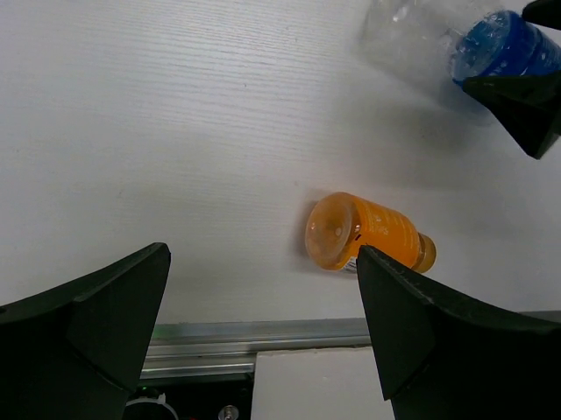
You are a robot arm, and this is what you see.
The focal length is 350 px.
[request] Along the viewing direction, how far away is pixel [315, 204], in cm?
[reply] Looks like 31.3 cm.
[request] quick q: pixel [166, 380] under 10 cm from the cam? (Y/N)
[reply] N
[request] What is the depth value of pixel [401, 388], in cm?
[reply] Depth: 9.9 cm.
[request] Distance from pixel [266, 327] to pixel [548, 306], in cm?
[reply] Roughly 34.1 cm in a straight line.
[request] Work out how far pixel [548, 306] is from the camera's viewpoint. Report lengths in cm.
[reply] It's 40.4 cm away.
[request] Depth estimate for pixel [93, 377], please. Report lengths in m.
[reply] Close to 0.090 m.
